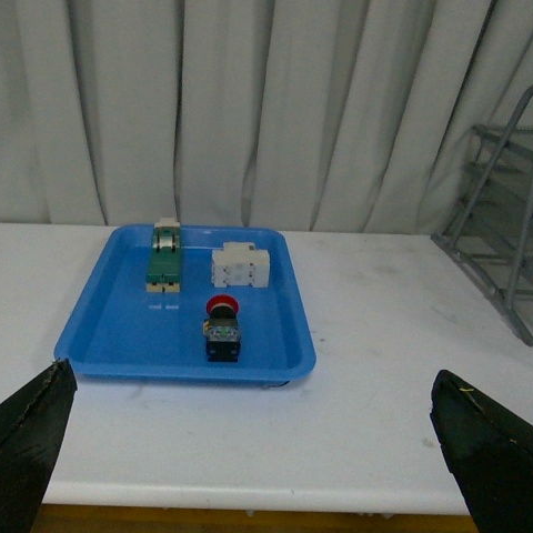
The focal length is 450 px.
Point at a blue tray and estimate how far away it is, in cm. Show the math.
Pixel: (124, 339)
Endpoints: (80, 296), (302, 307)
Apparent size = sqrt((302 - 80)^2 + (307 - 296)^2) = 222 px
Actual size: about 26.3 cm
Depth = focal length * actual size / apparent size = 450 * 26.3 / 222 = 53.3 cm
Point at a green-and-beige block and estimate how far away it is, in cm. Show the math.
Pixel: (166, 261)
Endpoints: (150, 255), (181, 255)
Apparent size = 181 - 150 = 31 px
Actual size: about 4.3 cm
Depth = focal length * actual size / apparent size = 450 * 4.3 / 31 = 62.4 cm
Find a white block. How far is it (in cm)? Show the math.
Pixel: (240, 267)
Endpoints: (212, 264), (269, 264)
Apparent size = 269 - 212 = 57 px
Actual size: about 7.5 cm
Depth = focal length * actual size / apparent size = 450 * 7.5 / 57 = 59.2 cm
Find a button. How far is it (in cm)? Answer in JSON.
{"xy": [222, 325], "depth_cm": 47.8}
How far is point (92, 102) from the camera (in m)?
0.655
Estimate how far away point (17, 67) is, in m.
0.628
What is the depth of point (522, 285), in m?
0.578
